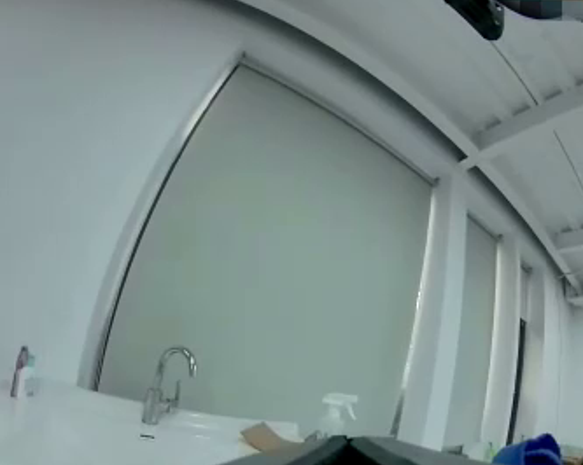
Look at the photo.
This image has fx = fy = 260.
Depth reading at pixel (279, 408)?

1.0 metres

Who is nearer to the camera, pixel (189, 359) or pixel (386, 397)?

Pixel (189, 359)

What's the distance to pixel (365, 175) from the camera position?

1.7 metres

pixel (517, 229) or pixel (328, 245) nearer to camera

Pixel (328, 245)

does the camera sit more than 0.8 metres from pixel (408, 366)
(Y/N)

Y

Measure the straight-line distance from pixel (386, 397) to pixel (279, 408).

0.7 metres

